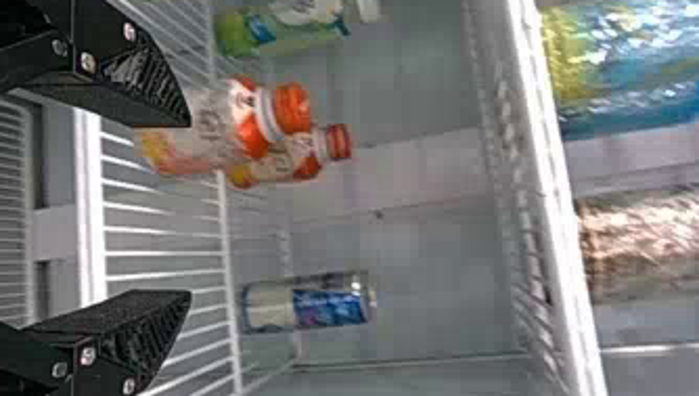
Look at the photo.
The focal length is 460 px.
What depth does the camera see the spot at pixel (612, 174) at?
It's roughly 52.1 cm from the lens.
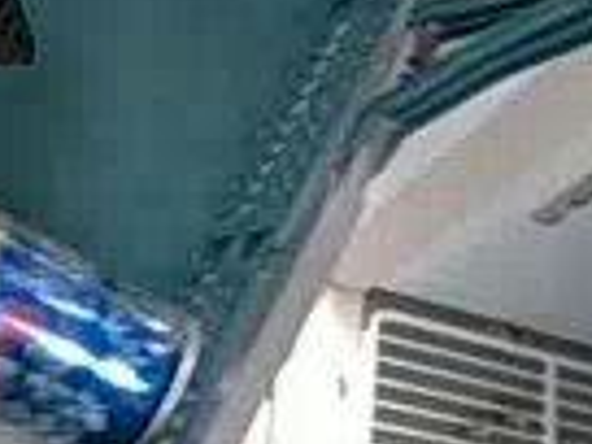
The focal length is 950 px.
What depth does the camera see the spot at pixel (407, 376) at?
It's roughly 71.9 cm from the lens.
